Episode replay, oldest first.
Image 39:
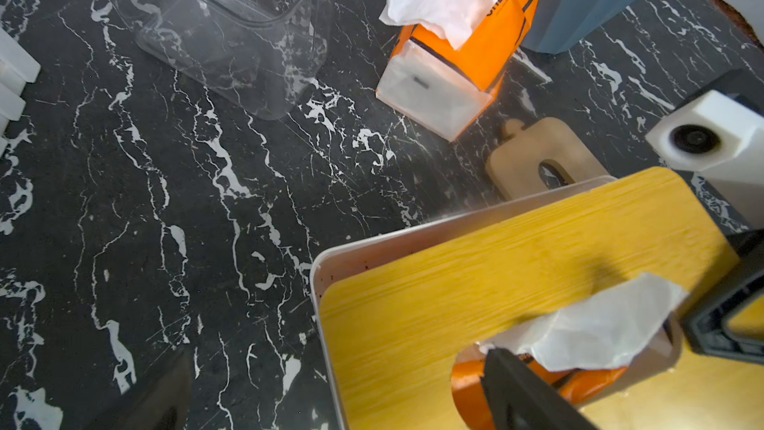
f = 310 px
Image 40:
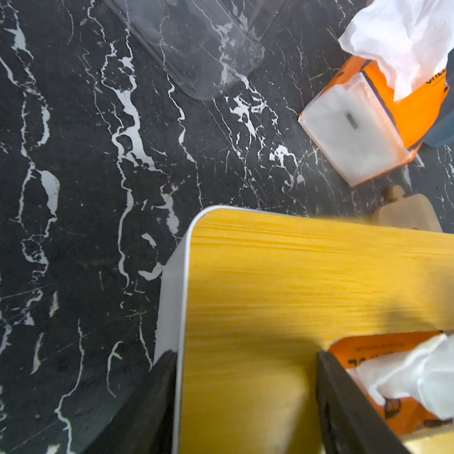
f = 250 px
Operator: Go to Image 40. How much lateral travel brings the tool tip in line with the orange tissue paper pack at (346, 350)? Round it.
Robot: Looks like 4 centimetres to the right.
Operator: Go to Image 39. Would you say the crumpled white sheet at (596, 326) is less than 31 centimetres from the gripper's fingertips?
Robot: Yes.
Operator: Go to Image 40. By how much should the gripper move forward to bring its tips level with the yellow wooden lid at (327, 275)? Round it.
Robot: 2 centimetres along the approach axis.
